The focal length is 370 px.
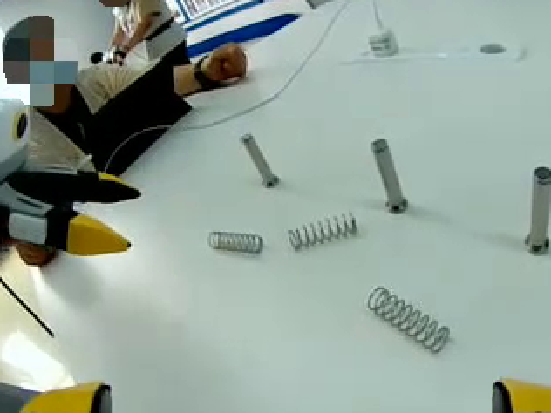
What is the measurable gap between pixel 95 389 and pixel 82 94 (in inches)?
38.29

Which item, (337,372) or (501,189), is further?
(501,189)

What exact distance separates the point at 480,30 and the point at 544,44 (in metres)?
0.129

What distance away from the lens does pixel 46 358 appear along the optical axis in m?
1.594

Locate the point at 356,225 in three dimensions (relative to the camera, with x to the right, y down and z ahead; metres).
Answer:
(0.060, 0.014, 0.265)

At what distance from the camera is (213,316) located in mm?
262

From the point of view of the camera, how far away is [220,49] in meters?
0.692

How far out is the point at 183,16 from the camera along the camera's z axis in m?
3.414

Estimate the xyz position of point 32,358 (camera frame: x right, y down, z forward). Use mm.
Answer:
(-1423, 852, 1646)

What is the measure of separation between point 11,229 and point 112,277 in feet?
0.545

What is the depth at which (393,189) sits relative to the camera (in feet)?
0.826

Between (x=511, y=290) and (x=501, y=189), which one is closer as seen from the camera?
(x=511, y=290)

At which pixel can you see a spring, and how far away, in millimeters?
(410, 319), 182 millimeters

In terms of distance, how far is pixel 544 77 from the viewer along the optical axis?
308mm

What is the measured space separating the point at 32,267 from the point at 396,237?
22.46 inches

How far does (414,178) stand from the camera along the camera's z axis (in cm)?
28.1

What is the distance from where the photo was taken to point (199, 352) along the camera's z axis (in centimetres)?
24.1

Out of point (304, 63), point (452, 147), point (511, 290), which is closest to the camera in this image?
point (511, 290)
